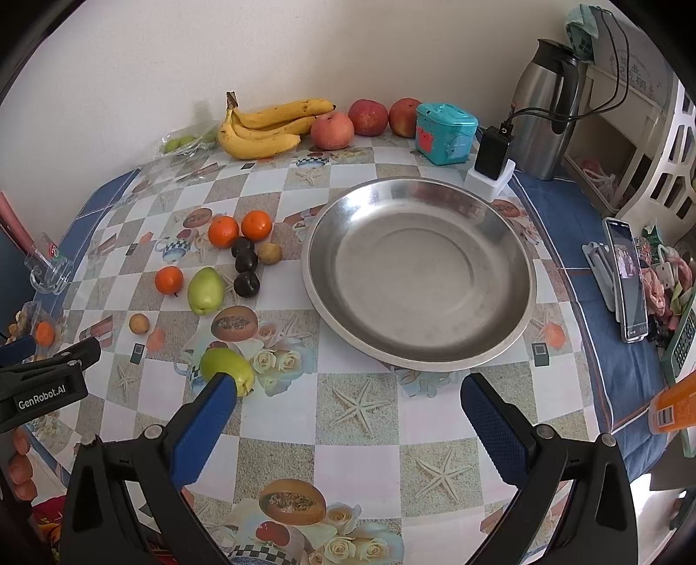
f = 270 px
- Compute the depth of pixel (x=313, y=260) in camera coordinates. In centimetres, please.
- Its depth is about 24.7 cm.
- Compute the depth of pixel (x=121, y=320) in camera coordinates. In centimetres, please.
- Its depth is about 25.7 cm.
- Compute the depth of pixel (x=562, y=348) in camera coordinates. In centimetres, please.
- Its depth is about 20.8 cm.
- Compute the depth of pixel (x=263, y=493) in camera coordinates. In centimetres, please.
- Its depth is about 16.4 cm.
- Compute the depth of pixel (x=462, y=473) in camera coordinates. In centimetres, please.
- Its depth is about 16.5 cm.
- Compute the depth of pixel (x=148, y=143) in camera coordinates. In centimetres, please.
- Its depth is about 45.5 cm.
